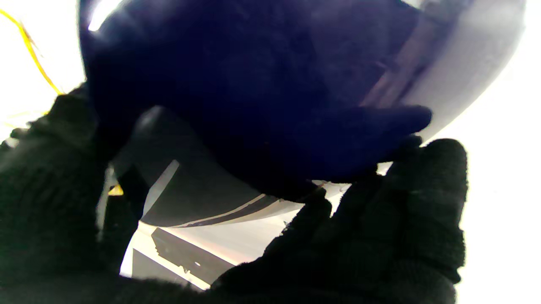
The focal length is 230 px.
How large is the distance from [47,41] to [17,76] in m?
0.124

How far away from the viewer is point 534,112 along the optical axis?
98 millimetres

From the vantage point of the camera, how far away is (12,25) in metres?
0.199

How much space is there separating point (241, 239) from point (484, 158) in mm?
297

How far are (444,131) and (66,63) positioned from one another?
0.297 meters

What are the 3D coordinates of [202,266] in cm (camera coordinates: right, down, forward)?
(-13.4, 22.3, 45.6)

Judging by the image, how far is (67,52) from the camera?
0.642 feet

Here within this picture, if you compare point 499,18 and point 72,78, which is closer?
point 499,18

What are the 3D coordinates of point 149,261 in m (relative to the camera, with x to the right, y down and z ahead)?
(-0.270, 0.242, 0.515)

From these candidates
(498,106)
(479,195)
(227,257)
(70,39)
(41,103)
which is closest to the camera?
(498,106)

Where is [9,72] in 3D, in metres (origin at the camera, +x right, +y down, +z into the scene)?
(-0.308, -0.096, 0.266)

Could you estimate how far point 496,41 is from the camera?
8.4cm

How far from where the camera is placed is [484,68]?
91 mm

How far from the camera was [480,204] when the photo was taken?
0.463 feet

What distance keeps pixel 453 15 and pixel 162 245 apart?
571mm

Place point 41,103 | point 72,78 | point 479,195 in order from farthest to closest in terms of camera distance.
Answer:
point 41,103 → point 72,78 → point 479,195

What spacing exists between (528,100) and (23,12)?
0.335 m

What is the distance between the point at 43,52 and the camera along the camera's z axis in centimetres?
21.0

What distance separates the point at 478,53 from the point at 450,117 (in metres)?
0.031

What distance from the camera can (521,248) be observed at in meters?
0.152

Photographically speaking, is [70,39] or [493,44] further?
[70,39]

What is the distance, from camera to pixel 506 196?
0.427 feet

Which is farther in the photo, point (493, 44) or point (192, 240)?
point (192, 240)
